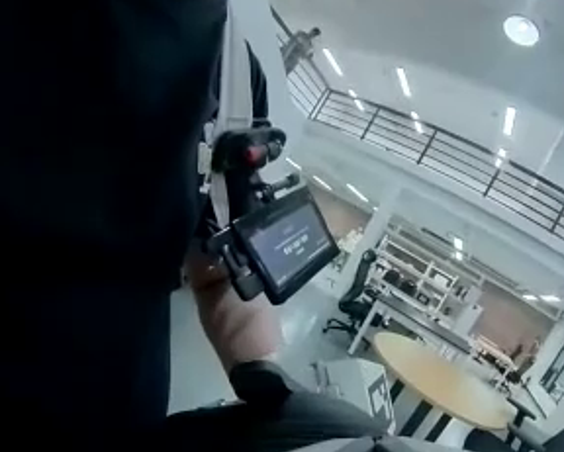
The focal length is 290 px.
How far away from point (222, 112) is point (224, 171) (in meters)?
0.054

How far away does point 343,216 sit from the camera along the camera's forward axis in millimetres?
4906

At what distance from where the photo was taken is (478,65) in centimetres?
340.3

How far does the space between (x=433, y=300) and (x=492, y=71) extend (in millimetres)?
3395

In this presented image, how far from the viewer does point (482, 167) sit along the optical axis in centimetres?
362.1

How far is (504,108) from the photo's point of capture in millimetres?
3476

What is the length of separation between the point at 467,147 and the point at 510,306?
269.5 cm

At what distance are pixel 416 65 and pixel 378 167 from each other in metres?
1.717

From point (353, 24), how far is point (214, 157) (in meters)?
5.203

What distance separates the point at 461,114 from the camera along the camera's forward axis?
13.234 ft

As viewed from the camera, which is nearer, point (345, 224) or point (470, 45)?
point (470, 45)

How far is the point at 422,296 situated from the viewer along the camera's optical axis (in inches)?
145.69

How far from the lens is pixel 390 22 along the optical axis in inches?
153.76

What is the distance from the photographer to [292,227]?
30.0cm

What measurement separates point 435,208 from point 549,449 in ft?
11.526

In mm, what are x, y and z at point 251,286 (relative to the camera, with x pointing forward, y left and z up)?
(271, 28, -54)

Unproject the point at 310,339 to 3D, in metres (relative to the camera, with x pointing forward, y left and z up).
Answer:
(2.976, -0.258, -1.181)

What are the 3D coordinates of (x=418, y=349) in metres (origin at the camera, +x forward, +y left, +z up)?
(1.647, -0.851, -0.790)

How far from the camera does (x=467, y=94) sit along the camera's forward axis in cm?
379.0
